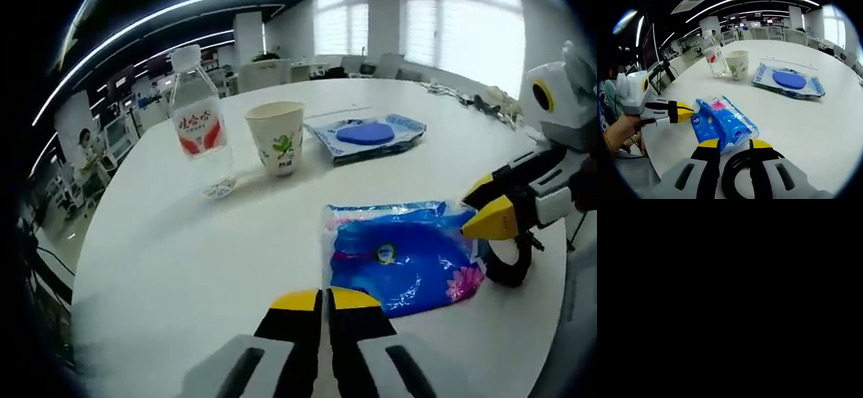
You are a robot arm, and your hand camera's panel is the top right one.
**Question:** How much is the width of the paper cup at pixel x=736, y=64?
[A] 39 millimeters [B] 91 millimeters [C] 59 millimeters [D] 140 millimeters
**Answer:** [C]

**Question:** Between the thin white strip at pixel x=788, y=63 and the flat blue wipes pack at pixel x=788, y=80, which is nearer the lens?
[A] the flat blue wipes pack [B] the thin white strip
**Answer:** [A]

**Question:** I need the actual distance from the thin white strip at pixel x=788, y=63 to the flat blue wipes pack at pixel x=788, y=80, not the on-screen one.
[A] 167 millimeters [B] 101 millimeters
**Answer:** [A]

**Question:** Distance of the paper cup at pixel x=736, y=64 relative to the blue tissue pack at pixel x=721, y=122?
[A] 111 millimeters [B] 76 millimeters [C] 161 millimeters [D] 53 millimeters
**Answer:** [C]

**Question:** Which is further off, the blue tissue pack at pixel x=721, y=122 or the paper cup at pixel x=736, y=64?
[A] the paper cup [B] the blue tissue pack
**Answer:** [A]

